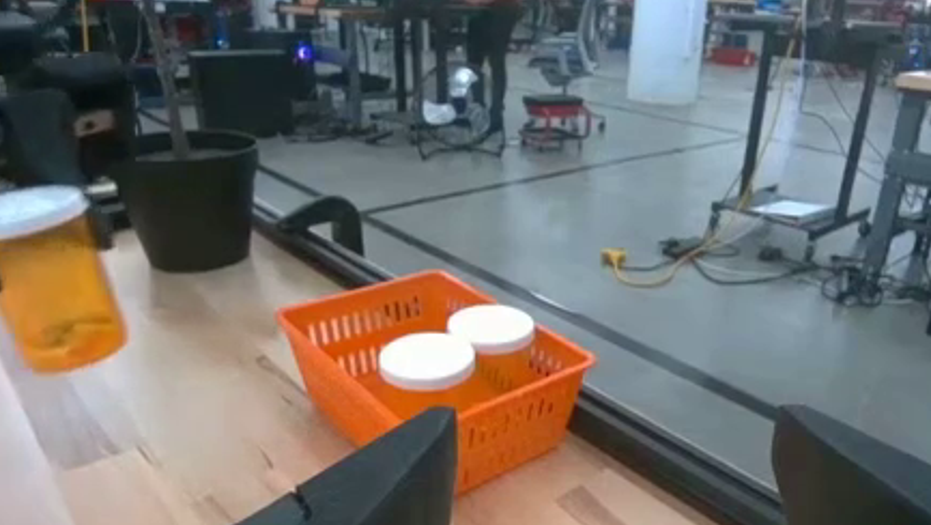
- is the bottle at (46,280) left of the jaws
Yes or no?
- yes
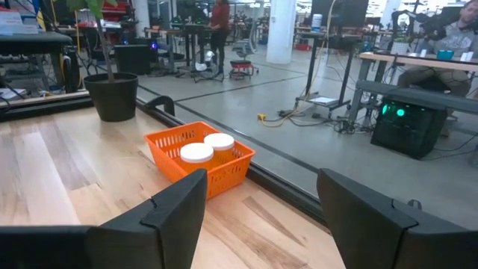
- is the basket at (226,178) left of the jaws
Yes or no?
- yes
